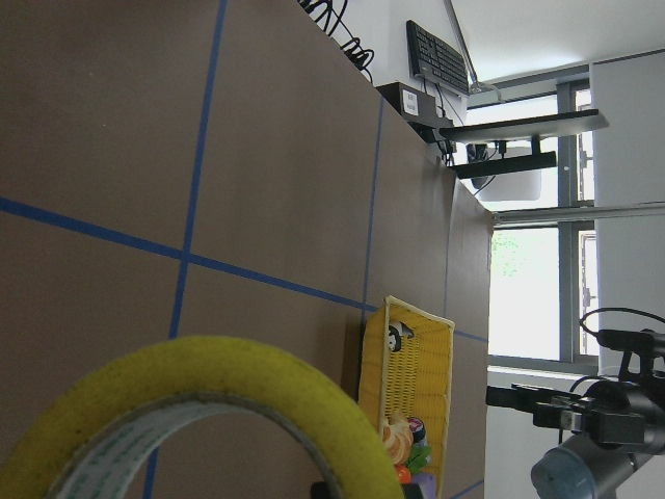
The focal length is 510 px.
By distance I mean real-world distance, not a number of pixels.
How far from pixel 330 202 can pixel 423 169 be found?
0.887 feet

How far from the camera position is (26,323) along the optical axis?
383 millimetres

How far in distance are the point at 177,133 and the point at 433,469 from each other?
671 millimetres

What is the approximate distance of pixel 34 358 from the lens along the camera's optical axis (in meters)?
0.387

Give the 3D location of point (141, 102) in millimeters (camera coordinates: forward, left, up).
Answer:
(470, 215, 138)

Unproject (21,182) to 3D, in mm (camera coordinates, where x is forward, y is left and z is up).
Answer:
(390, 272, 53)

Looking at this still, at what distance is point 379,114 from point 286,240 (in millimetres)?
312

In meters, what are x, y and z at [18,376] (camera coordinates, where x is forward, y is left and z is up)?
(0.377, 0.266, -0.095)

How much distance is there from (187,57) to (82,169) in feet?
0.520

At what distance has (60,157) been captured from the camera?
0.416 metres

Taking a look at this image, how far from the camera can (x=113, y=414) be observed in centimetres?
10.6

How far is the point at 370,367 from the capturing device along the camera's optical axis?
71.4cm

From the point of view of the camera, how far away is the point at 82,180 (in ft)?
1.400

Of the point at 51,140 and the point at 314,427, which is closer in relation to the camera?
the point at 314,427

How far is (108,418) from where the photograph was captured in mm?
106

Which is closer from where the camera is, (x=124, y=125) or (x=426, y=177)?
(x=124, y=125)

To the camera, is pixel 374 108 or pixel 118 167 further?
pixel 374 108

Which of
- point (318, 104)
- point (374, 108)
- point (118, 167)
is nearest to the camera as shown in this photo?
point (118, 167)

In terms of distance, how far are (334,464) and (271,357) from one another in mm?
25

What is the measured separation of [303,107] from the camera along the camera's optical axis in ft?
2.138

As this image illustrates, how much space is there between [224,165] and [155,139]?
0.080 metres

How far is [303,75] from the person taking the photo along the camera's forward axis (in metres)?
0.654

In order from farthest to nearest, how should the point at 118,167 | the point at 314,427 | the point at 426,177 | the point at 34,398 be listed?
the point at 426,177 > the point at 118,167 > the point at 34,398 > the point at 314,427
